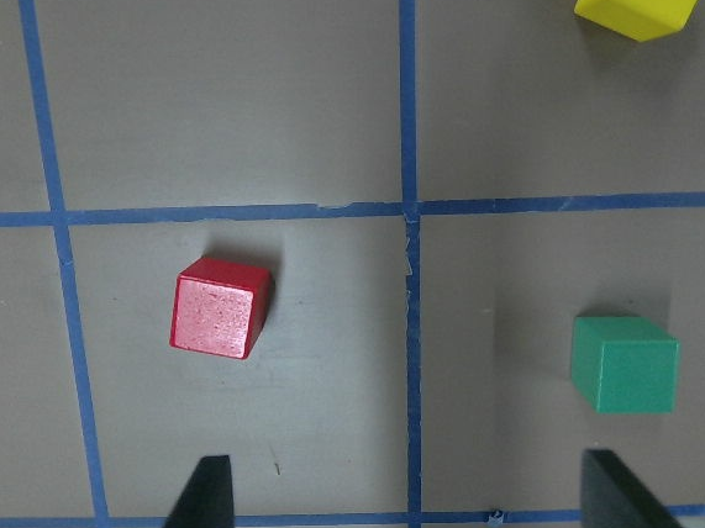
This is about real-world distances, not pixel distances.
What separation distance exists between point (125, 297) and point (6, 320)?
88 millimetres

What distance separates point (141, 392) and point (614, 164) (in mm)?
367

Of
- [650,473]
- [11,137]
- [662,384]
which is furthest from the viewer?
[650,473]

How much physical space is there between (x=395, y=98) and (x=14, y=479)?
401 millimetres

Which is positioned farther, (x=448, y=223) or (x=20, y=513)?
(x=20, y=513)

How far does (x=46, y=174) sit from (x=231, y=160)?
0.411 ft

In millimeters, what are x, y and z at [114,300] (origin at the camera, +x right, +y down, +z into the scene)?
(-168, 26, 405)

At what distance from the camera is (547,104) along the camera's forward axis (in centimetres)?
36.8

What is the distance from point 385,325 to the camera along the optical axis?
1.329 feet

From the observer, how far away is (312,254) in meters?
0.395

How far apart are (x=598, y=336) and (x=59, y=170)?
1.210ft

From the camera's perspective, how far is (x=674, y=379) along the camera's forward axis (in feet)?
1.166

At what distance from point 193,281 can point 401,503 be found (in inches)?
9.30

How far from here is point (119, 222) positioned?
392mm

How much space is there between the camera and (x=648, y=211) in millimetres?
382

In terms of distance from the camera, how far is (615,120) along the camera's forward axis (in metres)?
0.369

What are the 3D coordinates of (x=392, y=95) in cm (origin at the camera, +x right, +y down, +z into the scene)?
(2.5, -10.9, 36.8)

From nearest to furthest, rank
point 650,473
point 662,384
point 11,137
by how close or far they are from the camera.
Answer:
point 662,384 < point 11,137 < point 650,473

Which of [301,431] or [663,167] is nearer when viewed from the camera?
[663,167]

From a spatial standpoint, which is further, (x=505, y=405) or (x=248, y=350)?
(x=505, y=405)

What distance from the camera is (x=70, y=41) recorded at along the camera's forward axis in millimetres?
364

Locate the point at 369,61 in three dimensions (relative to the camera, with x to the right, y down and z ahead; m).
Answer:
(0.011, -0.129, 0.364)

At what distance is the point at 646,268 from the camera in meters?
0.391
